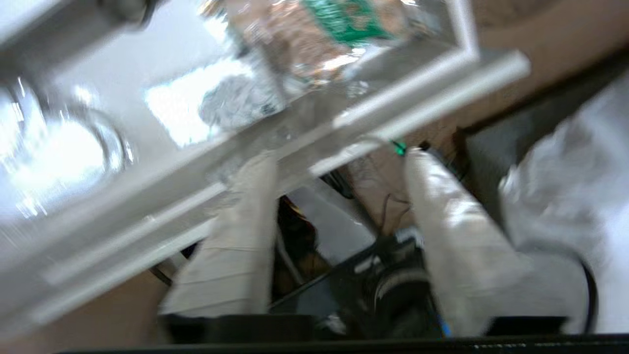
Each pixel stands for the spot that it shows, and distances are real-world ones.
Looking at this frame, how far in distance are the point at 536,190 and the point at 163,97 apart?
76.0cm

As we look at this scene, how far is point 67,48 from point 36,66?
5.4cm

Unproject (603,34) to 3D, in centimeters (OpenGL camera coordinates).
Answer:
(85.9, 43.4, -94.0)

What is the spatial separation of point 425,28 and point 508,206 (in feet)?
1.741

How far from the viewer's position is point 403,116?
0.356 m

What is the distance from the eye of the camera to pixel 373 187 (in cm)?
111.1

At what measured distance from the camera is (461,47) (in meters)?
0.386

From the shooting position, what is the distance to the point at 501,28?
2.992ft

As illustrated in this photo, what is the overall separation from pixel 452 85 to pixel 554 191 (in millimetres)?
482

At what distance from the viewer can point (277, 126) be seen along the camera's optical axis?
501 mm

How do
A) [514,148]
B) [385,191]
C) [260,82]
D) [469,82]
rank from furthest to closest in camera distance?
1. [385,191]
2. [514,148]
3. [260,82]
4. [469,82]

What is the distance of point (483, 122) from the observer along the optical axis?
1044 mm

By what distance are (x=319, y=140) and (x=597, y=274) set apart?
0.613 meters

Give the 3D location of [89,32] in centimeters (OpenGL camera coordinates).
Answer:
(-32.0, 20.8, -44.2)

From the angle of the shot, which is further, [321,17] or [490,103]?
[490,103]

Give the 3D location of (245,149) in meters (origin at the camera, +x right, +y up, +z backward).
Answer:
(-0.114, 0.047, -0.509)

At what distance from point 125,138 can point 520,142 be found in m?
0.911

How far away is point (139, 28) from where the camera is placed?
44.8 cm

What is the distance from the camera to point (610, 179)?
591mm

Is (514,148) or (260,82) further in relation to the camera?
(514,148)

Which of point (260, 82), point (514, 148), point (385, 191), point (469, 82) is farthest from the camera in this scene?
point (385, 191)

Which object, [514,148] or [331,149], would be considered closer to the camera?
[331,149]

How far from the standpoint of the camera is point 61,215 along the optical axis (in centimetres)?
56.8
